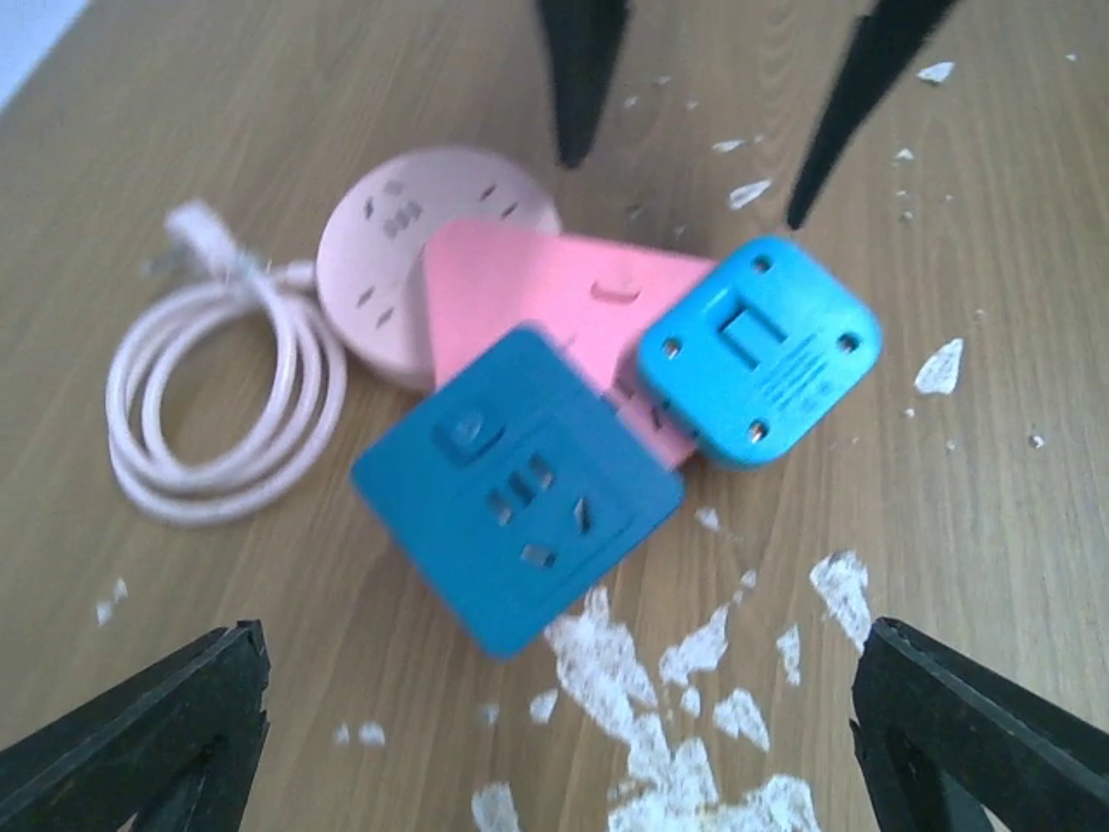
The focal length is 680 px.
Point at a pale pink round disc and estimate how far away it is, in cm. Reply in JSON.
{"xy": [399, 234], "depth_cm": 27.8}
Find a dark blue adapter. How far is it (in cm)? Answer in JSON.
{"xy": [517, 489], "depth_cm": 15.8}
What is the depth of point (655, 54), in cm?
37.3
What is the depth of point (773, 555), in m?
0.231
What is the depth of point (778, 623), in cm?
22.0
